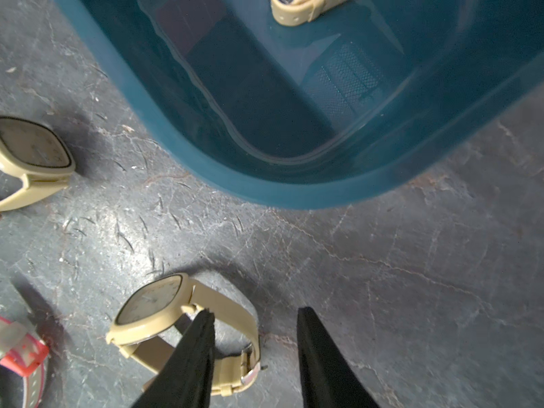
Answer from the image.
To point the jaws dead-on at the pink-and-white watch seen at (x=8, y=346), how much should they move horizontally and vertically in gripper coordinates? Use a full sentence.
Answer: It's 125 mm to the left and 26 mm down in the gripper's frame.
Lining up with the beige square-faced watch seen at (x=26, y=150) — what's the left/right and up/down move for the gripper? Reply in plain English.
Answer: 106 mm to the left and 59 mm up in the tool frame.
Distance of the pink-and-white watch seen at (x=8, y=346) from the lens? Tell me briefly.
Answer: 115 mm, roughly.
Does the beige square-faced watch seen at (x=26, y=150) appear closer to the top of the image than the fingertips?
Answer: Yes.
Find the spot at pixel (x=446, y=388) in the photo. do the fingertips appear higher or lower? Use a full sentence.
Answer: The fingertips are higher in the photo.
